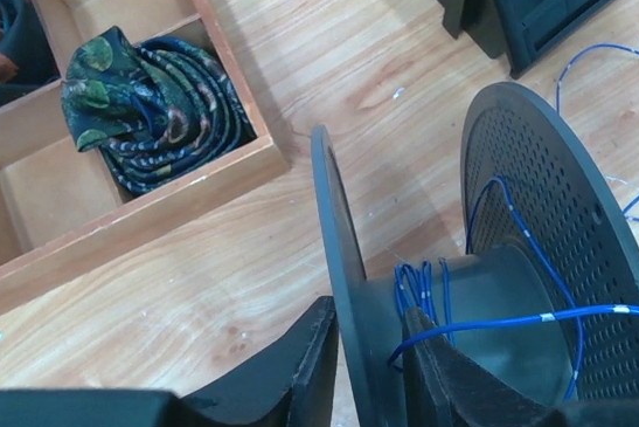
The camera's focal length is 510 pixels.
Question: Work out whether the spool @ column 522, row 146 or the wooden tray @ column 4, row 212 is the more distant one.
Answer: the wooden tray

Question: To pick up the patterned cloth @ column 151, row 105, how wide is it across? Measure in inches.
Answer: 3.3 inches

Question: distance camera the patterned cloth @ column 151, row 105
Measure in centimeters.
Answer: 26.1 centimeters

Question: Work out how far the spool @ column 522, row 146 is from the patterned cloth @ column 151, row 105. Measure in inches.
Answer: 7.9 inches

